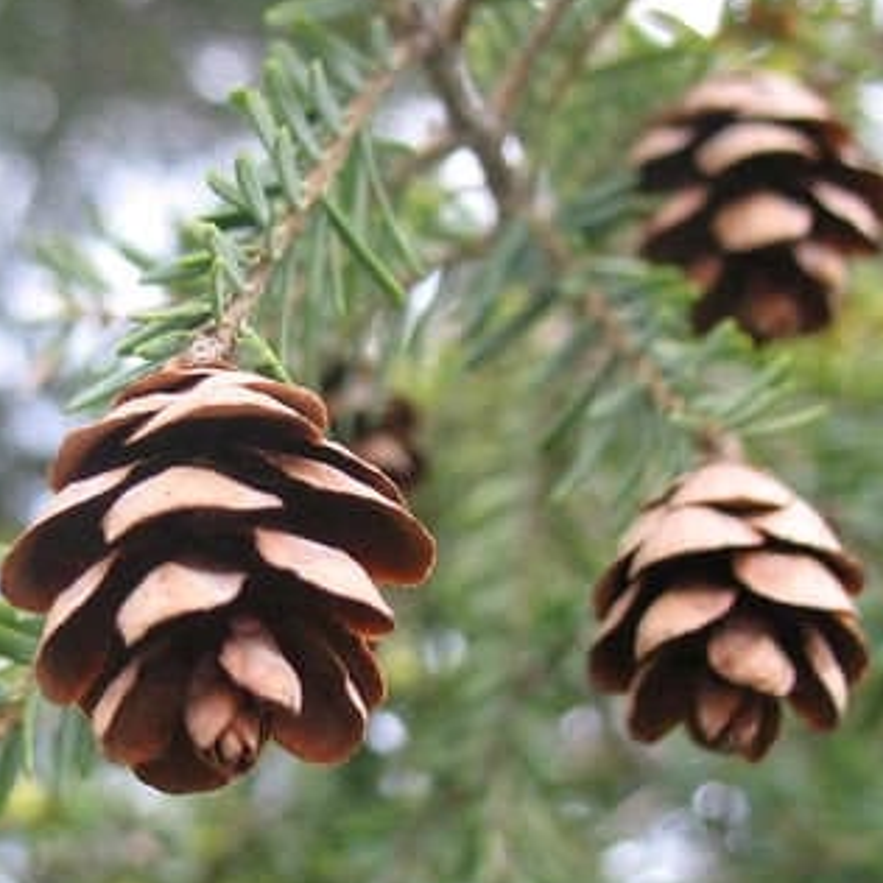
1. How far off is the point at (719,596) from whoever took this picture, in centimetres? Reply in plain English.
Looking through the camera, the point at (719,596) is about 11.9 cm away.
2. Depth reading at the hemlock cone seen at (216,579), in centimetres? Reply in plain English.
The camera depth at the hemlock cone seen at (216,579) is 10.2 cm.
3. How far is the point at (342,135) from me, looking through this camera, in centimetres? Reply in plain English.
Measured from the camera, the point at (342,135) is 12.7 cm away.
